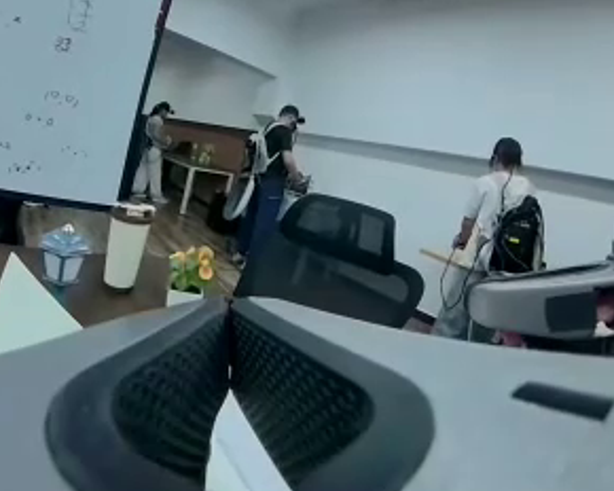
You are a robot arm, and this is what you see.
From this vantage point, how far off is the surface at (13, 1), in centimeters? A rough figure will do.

around 42 cm

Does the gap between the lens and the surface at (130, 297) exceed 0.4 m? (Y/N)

Y

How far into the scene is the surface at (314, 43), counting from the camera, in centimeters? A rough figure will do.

around 335 cm

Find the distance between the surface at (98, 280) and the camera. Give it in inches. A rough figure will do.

around 24 in

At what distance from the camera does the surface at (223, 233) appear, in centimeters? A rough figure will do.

around 376 cm

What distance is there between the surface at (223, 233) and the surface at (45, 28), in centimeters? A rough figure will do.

around 328 cm

